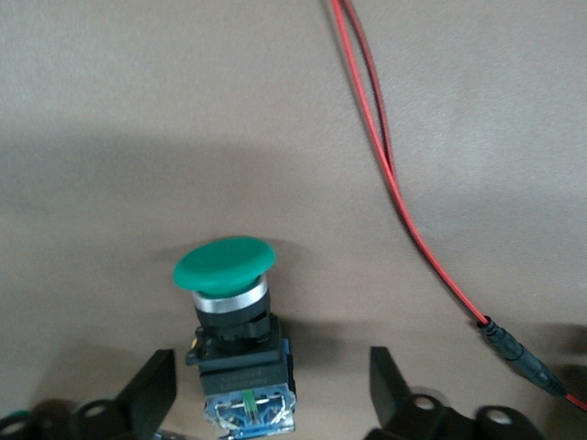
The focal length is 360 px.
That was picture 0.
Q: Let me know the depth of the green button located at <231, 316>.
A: Approx. 13.2 centimeters
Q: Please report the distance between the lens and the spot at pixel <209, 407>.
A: Approx. 14.0 centimeters
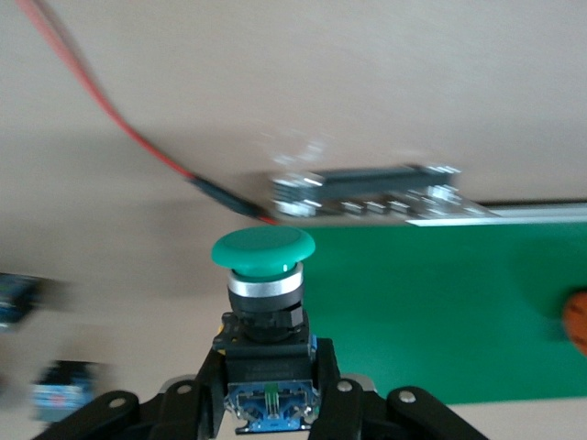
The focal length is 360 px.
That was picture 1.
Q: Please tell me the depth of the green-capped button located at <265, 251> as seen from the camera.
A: Approx. 12.7 centimeters
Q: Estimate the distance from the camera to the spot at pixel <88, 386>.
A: Approx. 30.8 centimeters
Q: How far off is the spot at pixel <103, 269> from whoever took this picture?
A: Approx. 28.6 centimeters
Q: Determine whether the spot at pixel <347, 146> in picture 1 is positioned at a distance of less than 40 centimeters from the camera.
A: Yes
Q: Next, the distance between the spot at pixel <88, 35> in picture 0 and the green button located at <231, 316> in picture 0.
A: Approx. 11.8 centimeters
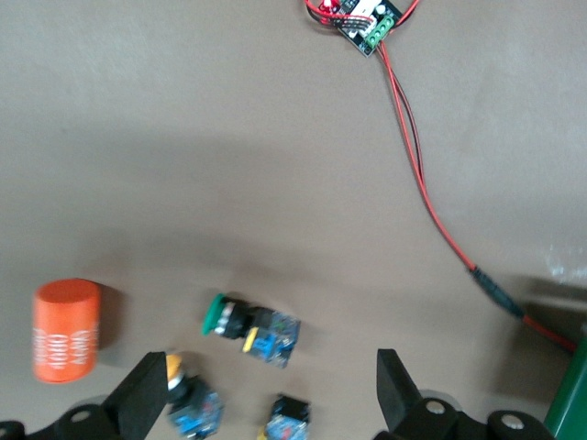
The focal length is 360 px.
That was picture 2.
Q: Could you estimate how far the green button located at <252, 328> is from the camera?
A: Approx. 29.3 centimeters
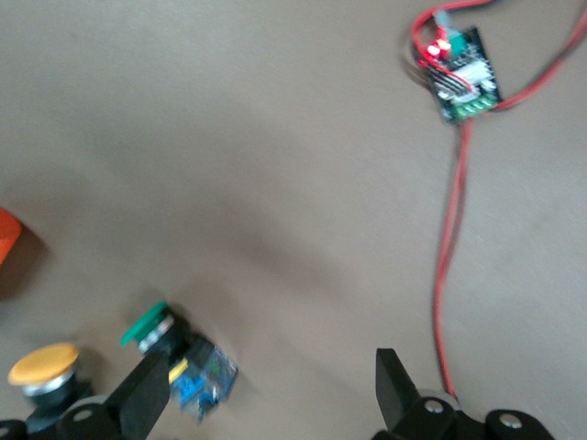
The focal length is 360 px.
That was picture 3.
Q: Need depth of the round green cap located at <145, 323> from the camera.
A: Approx. 23.3 centimeters
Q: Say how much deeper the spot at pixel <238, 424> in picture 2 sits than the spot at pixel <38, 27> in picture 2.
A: Approx. 8.7 centimeters
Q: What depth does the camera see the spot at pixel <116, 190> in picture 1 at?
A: Approx. 26.4 centimeters
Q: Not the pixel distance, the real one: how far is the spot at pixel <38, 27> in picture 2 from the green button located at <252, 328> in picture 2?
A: Approx. 28.9 centimeters
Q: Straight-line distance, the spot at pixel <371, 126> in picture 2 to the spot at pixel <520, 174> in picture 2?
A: Approx. 12.1 centimeters
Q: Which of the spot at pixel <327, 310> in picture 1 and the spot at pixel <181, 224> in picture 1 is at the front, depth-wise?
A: The spot at pixel <327, 310> in picture 1
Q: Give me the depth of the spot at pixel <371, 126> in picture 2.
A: Approx. 27.2 centimeters
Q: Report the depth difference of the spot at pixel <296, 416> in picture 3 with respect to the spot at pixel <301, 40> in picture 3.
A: Approx. 4.3 centimeters
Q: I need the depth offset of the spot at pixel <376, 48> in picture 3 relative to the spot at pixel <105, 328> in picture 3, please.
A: Approx. -4.7 centimeters
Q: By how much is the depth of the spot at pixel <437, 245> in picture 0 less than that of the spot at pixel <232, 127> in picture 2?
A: 12.0 centimeters
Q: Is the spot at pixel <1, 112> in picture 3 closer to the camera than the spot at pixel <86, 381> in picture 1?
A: Yes
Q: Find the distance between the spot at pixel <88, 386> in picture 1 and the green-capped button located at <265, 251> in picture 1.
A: Approx. 28.2 centimeters
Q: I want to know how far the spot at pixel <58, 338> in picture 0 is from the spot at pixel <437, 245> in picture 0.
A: Approx. 17.6 centimeters
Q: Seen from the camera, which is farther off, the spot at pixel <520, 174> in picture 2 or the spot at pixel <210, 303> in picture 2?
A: The spot at pixel <210, 303> in picture 2
